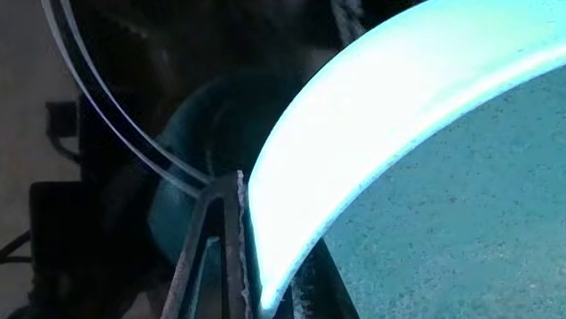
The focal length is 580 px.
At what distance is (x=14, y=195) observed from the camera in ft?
0.582

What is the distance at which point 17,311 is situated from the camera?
0.584 ft

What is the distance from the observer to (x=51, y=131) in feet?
0.598

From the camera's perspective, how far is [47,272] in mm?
182

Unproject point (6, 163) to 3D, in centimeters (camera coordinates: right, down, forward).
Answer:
(-8.9, 0.1, 17.6)

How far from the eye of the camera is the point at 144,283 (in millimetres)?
195

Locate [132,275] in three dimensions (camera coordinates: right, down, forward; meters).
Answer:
(-0.052, 0.040, 0.194)

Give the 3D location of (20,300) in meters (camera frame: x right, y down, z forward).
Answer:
(-0.087, 0.047, 0.178)

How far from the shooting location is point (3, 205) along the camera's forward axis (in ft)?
0.577

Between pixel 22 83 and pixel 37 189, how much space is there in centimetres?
3.4

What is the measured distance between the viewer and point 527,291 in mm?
185

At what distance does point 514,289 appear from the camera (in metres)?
0.185

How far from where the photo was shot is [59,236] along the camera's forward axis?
0.602 ft
